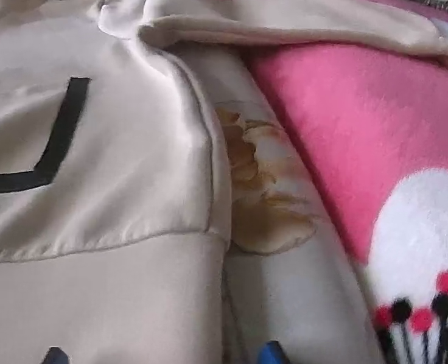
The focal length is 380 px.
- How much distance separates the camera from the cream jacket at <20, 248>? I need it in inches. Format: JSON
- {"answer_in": 6.1}
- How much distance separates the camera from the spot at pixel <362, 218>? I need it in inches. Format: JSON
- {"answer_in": 7.2}
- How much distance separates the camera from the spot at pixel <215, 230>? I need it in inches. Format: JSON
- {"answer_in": 5.5}
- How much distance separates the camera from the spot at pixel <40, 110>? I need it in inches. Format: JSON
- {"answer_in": 9.2}
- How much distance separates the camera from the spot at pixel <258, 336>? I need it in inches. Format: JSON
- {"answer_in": 5.0}
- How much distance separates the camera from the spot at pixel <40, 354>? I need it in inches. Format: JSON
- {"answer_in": 4.6}
